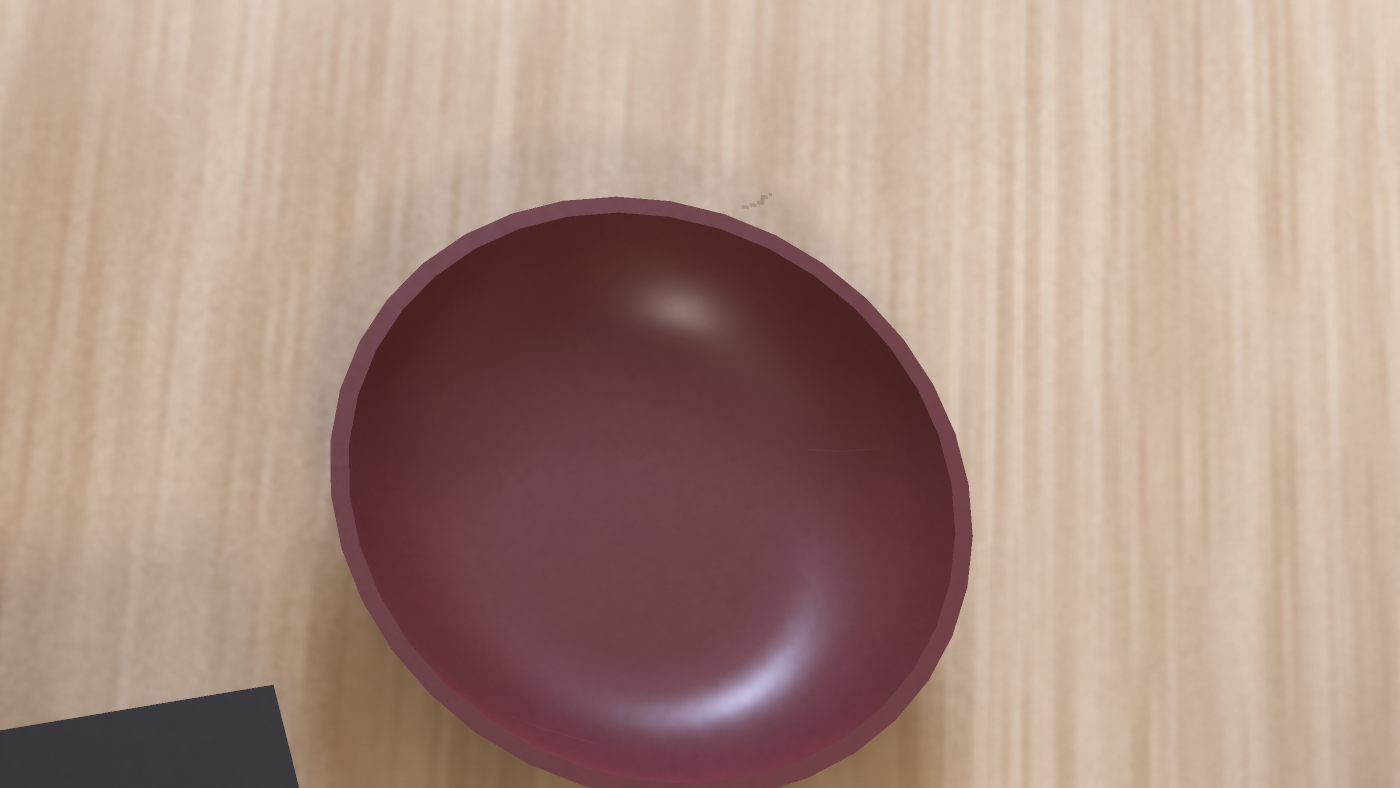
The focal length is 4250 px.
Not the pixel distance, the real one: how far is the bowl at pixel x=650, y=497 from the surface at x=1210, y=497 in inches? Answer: 4.0 inches.
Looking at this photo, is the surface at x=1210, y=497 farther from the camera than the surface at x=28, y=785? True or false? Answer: True.
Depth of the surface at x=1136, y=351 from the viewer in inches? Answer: 29.5 inches.
